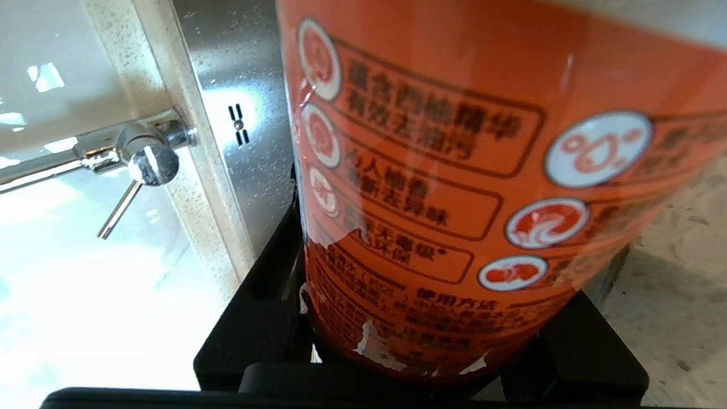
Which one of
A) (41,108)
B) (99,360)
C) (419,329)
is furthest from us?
(99,360)

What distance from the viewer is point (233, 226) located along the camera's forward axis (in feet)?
1.640

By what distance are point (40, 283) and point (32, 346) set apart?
0.330ft

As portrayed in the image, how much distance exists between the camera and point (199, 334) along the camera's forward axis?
660mm

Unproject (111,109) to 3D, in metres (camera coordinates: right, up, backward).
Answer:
(-0.294, 0.116, -0.426)

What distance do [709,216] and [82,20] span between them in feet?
1.710

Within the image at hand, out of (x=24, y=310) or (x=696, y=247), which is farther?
(x=24, y=310)

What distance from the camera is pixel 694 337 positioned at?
0.318 ft

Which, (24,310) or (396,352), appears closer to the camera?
(396,352)

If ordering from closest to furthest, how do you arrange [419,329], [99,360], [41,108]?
[419,329], [41,108], [99,360]

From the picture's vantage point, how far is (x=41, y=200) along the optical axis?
0.428 m

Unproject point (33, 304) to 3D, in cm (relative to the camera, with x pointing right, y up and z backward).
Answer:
(-42.7, -12.3, -47.2)

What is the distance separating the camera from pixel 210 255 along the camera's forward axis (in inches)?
23.82

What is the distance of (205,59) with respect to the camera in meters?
0.385

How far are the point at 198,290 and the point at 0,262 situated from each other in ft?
0.831

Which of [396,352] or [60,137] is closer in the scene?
[396,352]

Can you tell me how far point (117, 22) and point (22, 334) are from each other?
41.8 cm

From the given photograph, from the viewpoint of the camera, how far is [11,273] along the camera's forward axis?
442 millimetres

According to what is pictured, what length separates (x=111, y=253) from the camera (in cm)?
50.7

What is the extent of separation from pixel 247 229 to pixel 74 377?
357 mm

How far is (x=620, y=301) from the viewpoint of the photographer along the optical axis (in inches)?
4.21

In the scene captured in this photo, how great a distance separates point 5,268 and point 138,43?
312 millimetres

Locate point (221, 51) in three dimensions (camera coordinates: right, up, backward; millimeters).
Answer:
(-152, 168, -390)
